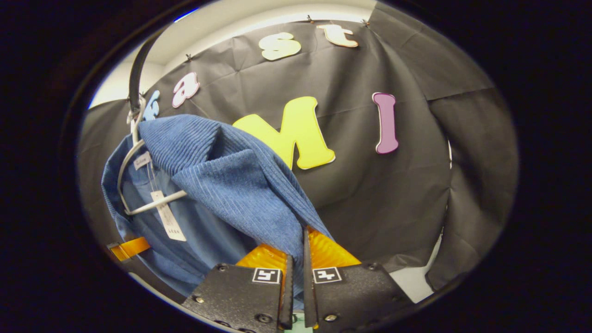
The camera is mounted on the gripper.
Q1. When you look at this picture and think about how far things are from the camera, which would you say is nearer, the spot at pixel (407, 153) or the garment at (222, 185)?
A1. The garment at (222, 185)

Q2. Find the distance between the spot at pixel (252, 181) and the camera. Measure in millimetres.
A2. About 118 millimetres

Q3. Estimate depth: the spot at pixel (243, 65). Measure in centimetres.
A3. About 48.0 centimetres

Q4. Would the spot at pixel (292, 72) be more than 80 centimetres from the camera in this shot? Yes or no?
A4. No

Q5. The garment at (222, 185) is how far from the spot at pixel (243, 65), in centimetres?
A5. About 69.7 centimetres

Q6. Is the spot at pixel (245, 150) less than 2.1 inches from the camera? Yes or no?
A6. No

